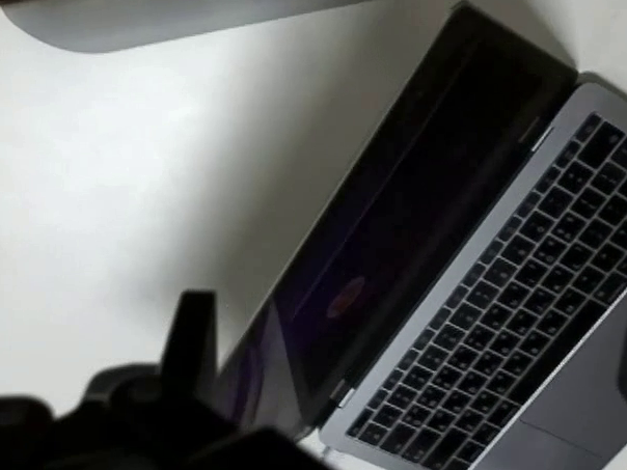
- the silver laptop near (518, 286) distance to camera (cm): 51.9
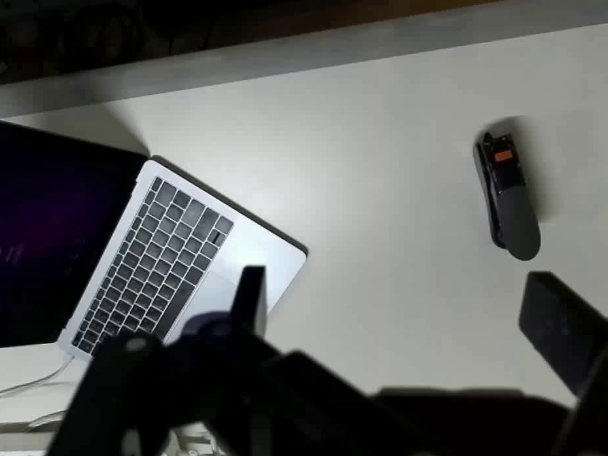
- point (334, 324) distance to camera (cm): 60.9
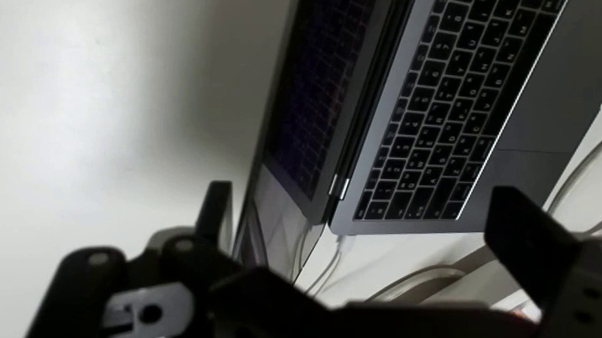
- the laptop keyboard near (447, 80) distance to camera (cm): 34.0
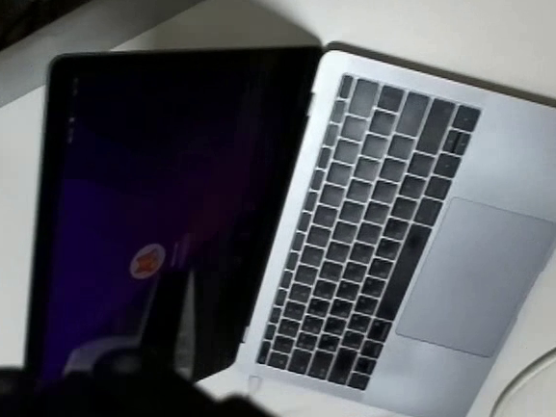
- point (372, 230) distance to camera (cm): 56.9
